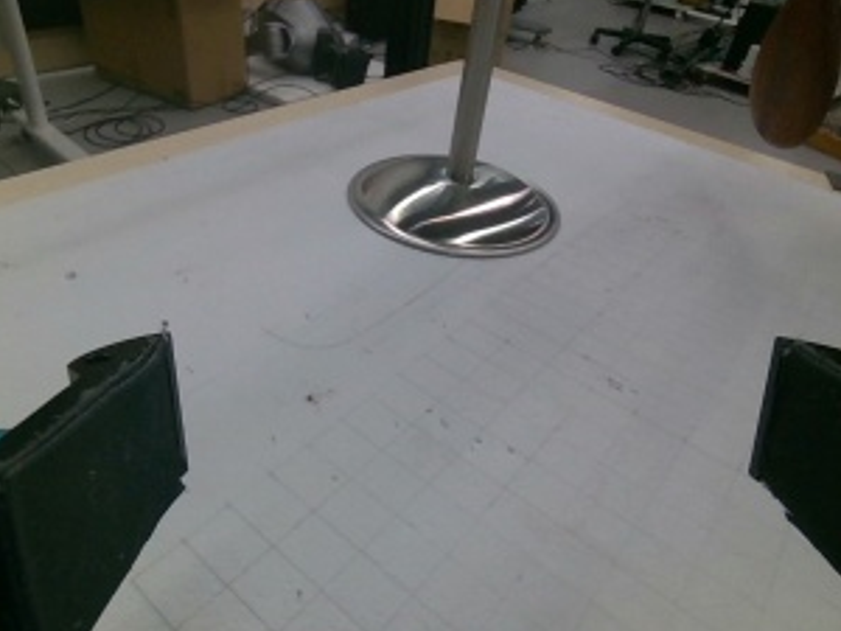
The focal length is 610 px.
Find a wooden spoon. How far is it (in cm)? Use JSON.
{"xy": [797, 68], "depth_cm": 35.7}
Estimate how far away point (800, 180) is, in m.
0.553
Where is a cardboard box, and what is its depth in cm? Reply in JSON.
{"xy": [163, 40], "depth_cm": 205.4}
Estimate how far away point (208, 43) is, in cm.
209.7
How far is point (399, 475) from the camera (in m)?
0.243
